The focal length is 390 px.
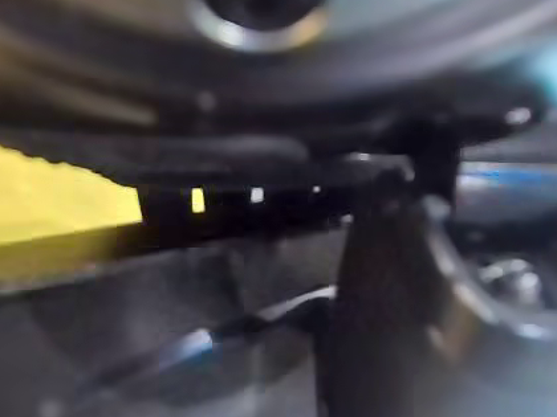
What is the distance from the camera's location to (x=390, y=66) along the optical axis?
43mm

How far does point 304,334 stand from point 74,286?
5.2cm

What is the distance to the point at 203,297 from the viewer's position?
84 mm

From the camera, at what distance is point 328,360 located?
71mm

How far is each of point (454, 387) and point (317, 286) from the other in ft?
0.15

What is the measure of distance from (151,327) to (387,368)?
0.167 ft

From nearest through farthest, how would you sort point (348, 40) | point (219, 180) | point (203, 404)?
point (348, 40)
point (219, 180)
point (203, 404)

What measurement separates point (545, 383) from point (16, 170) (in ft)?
0.69

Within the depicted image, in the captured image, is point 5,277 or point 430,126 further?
point 5,277

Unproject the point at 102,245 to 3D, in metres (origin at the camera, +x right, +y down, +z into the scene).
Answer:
(-0.041, 0.009, 0.091)

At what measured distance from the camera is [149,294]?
0.268ft

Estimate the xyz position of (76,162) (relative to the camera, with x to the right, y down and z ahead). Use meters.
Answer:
(-0.036, -0.008, 0.069)

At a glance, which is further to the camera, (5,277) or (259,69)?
(5,277)

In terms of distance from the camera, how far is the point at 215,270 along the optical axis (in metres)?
0.08

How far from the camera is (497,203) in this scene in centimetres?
5.0

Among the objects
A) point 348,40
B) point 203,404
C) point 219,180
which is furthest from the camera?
point 203,404

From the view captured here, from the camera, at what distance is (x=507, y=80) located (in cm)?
4.5

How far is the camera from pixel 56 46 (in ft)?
0.13

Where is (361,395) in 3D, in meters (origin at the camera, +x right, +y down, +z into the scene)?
(0.013, 0.030, 0.061)

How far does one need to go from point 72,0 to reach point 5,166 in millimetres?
175

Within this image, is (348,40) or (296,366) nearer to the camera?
(348,40)

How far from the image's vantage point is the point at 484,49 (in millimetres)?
42

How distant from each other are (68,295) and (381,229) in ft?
0.20
